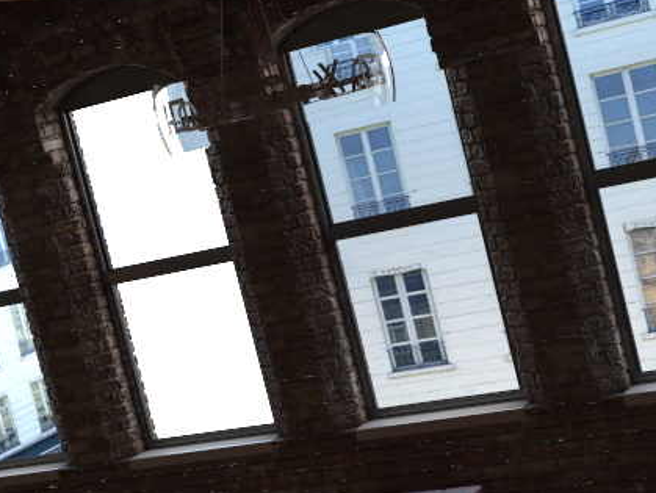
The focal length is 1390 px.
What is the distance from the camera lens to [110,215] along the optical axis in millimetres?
7951

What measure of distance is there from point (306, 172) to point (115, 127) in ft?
4.06

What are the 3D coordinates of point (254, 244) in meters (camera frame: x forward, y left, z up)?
(7.32, 0.38, 0.01)

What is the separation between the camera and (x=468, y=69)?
657cm

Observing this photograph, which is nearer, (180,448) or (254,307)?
(254,307)

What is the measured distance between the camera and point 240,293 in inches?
300

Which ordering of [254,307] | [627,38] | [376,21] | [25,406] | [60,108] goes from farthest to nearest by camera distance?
[25,406] > [60,108] > [254,307] > [376,21] > [627,38]

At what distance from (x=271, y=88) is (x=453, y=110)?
2728 millimetres

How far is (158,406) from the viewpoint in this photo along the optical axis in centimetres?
803

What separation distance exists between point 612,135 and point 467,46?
2.67 ft

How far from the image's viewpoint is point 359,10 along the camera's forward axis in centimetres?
695

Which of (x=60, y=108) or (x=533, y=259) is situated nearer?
(x=533, y=259)

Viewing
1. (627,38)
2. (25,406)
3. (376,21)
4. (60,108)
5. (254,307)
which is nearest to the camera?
(627,38)

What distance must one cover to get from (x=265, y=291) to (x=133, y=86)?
137 centimetres

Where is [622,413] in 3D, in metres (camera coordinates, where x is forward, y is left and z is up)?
(6.58, -1.40, -0.80)

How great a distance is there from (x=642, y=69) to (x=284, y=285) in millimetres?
2184

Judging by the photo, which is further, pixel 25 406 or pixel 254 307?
pixel 25 406

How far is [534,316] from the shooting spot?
668 centimetres

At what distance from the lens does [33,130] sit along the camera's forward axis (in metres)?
7.78

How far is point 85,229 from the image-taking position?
7985mm

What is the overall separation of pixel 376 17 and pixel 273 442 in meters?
2.33

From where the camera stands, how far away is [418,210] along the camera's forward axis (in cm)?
703

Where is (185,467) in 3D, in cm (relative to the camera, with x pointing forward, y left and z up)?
(782, 78, -121)
